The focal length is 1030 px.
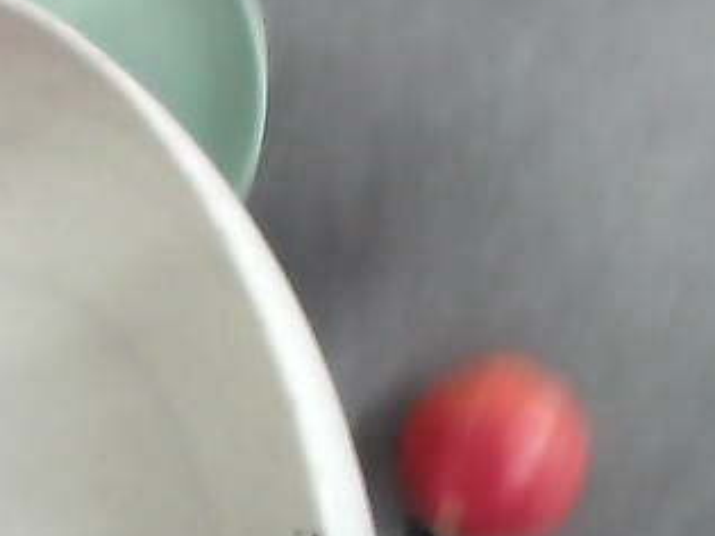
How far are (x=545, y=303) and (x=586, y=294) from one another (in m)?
0.026

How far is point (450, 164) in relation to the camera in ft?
1.911

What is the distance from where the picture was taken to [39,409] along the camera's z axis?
17.7 centimetres

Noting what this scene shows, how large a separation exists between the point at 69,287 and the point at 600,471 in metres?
0.380

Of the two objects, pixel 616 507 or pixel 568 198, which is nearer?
pixel 616 507

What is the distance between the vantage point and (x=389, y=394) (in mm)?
496

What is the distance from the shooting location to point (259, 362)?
0.143 metres

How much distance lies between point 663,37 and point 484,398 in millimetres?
357

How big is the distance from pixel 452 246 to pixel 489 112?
0.102 m

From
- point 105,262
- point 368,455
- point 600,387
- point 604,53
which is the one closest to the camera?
point 105,262

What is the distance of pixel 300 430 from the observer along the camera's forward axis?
4.25 inches

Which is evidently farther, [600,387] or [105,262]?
[600,387]

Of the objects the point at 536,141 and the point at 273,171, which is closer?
the point at 273,171

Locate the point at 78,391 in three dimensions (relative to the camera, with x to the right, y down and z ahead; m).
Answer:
(-0.047, 0.021, 0.173)

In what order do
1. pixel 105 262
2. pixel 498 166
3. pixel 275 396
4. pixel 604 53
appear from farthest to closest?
pixel 604 53, pixel 498 166, pixel 105 262, pixel 275 396

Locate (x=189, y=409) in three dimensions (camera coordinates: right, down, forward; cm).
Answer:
(-2.6, 2.2, 15.7)

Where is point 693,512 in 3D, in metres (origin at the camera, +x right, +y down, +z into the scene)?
(0.165, 0.120, 0.502)

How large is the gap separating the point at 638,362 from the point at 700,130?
7.19 inches

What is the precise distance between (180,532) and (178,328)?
0.031m

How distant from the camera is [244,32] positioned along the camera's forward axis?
1.289 ft

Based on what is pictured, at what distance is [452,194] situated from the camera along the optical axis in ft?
1.876

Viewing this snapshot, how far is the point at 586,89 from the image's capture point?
2.100 feet

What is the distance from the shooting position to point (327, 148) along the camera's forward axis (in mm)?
566
